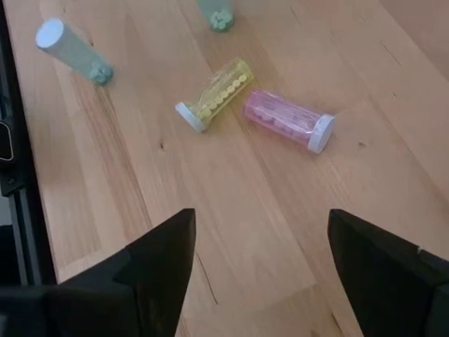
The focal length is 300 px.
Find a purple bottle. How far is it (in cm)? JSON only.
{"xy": [305, 125], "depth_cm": 20.3}
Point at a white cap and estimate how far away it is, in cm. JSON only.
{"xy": [324, 127], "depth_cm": 19.6}
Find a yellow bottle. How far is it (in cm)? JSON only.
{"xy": [234, 76], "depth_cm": 24.3}
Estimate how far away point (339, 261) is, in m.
0.10
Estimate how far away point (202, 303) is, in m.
0.21
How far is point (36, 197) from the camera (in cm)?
27.4
